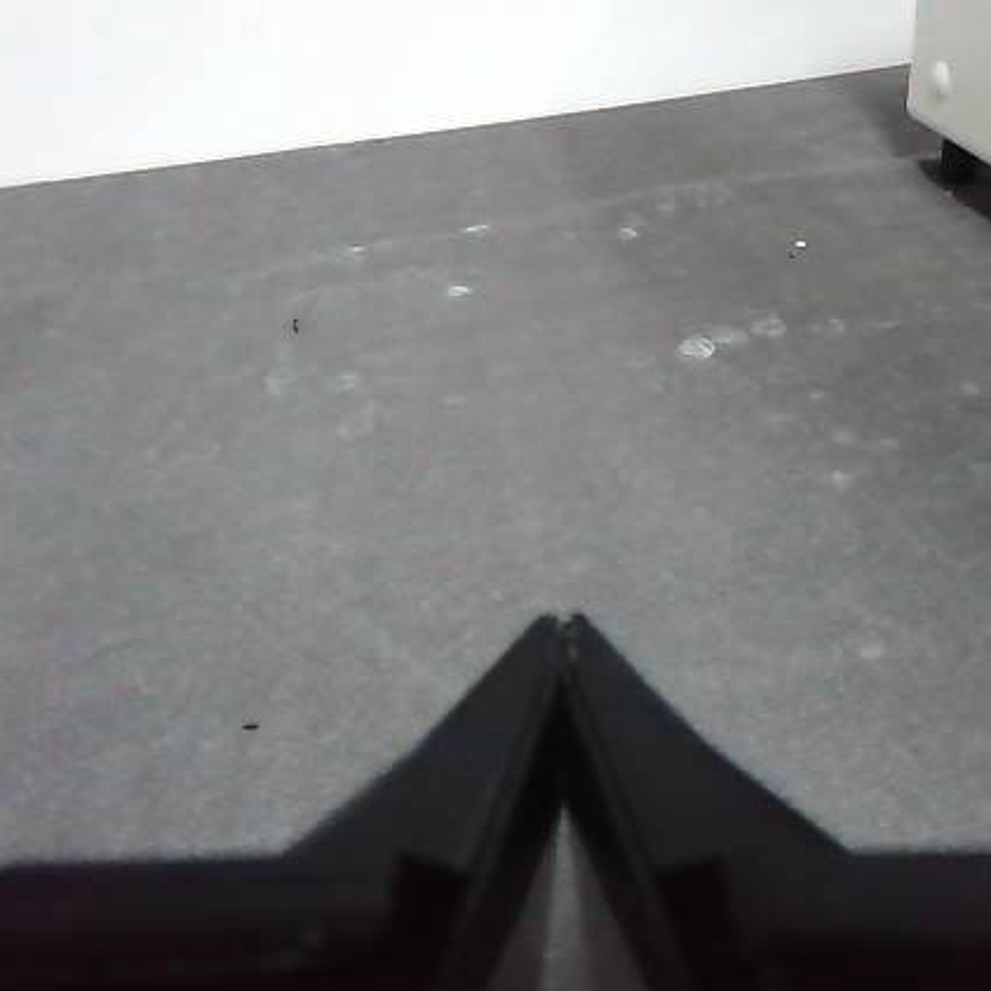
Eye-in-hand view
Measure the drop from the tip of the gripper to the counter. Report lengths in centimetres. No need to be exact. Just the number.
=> 12
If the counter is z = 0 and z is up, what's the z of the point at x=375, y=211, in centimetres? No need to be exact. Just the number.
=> 0
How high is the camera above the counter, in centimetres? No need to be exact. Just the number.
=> 21
